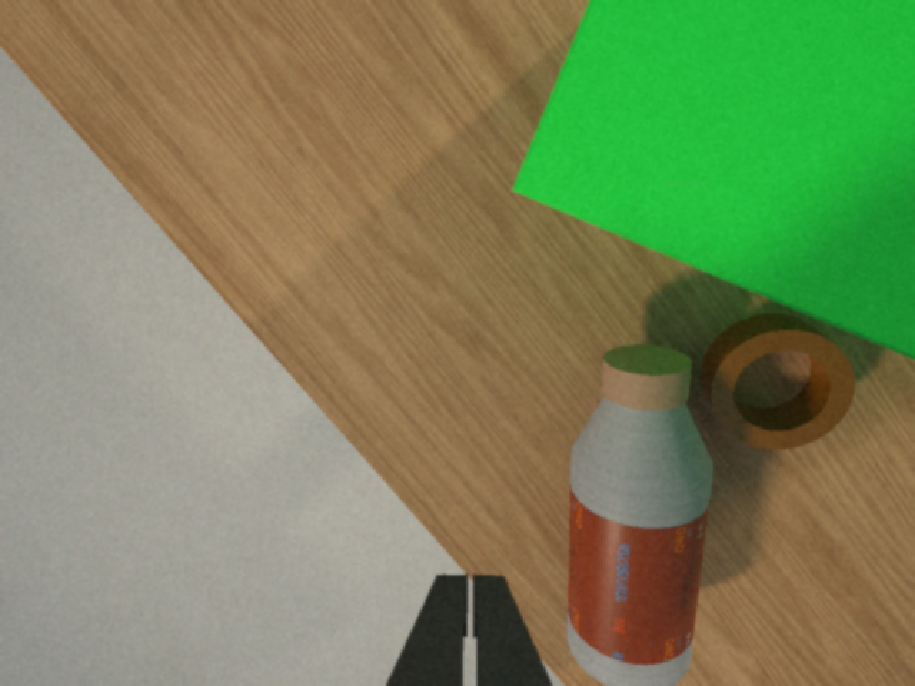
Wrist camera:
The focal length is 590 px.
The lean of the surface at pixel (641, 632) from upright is 87°.
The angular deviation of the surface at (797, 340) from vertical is 90°.
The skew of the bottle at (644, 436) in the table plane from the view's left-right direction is 87°.
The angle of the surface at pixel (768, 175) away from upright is 90°.
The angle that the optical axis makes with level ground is 67°.
